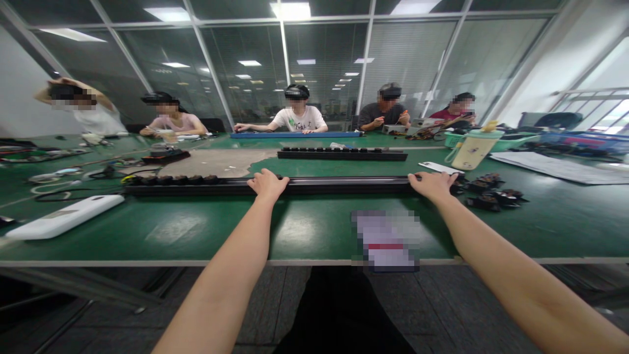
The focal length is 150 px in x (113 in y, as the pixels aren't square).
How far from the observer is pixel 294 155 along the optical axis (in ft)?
2.528

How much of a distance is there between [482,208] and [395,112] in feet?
5.563

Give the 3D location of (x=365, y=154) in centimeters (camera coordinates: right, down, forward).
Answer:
(23.8, -17.8, 74.5)

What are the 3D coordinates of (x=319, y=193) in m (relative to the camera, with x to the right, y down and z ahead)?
(0.007, 0.044, 0.447)

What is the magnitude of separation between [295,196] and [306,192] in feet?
0.124

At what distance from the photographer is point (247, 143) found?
137.6 cm

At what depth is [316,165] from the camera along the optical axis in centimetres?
67.0

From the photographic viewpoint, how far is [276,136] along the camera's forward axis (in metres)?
1.294

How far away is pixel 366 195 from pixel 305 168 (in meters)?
0.305

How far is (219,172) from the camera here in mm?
610

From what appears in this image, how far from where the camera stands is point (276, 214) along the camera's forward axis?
37.0cm

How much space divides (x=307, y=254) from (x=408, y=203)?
0.976 feet

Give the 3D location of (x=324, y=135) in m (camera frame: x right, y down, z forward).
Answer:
(0.060, -0.514, 1.285)

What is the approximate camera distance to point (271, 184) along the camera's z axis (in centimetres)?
36.0

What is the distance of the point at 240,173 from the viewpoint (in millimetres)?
597

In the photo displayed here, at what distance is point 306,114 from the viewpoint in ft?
5.245

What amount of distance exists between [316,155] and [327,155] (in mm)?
56
